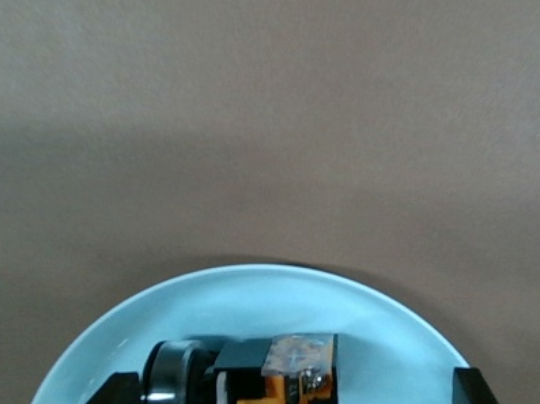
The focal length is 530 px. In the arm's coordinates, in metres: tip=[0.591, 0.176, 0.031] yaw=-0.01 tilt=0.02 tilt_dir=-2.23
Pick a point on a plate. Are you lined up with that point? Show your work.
Plate: at (397, 365)
Going straight down, the gripper lands at: (304, 355)
Gap right in the picture ≈ 0.034 m
Gap up in the picture ≈ -0.014 m
Picture right, in the arm's axes = (cos(yaw), sin(yaw)) = (cos(-0.01), sin(-0.01)) = (1.000, -0.010)
Picture up, in the arm's axes = (-sin(yaw), cos(yaw)) = (0.010, 1.000)
Move = gap right × picture right + gap up × picture up = 0.034 × (1.000, -0.010) + (-0.014) × (0.010, 1.000) = (0.034, -0.014) m
New position = tip + move = (0.591, 0.176) + (0.034, -0.014) = (0.625, 0.162) m
Distance to move = √(0.034² + (-0.014)²) = 0.037 m
Lined up (within 0.02 m)? 0.037 ≥ 0.02, so no
